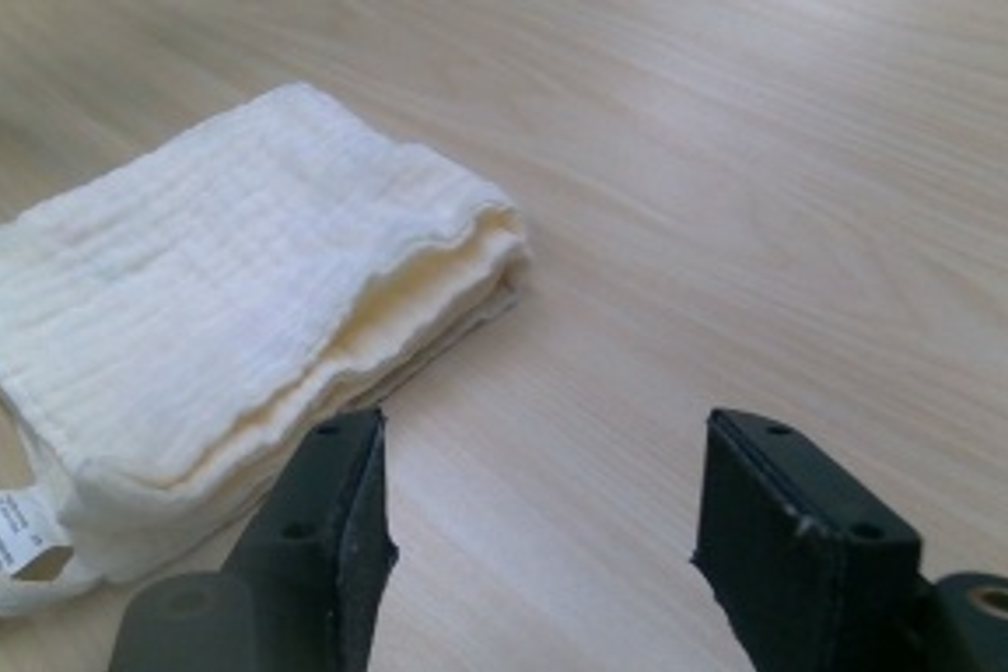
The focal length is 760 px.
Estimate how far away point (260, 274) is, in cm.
23.1
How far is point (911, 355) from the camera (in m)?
0.197
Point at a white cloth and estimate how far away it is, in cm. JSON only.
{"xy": [204, 302], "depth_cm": 22.7}
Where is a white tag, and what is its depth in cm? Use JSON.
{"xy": [1, 530], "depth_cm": 19.8}
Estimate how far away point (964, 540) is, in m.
0.166
